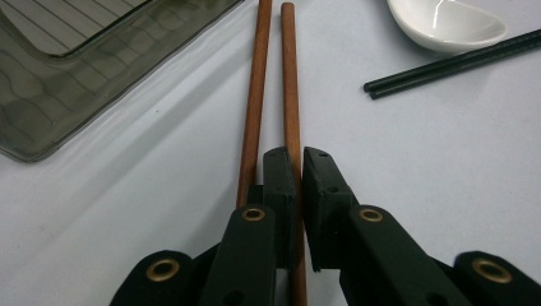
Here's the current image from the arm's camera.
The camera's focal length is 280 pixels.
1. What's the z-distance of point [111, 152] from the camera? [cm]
11.9
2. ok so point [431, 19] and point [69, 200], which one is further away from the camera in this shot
point [431, 19]
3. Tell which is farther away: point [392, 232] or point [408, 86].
point [408, 86]
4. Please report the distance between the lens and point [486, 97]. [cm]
13.9
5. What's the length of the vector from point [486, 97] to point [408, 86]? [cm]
4.1
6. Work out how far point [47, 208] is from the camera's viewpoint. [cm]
10.8
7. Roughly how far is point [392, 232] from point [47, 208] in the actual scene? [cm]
12.4
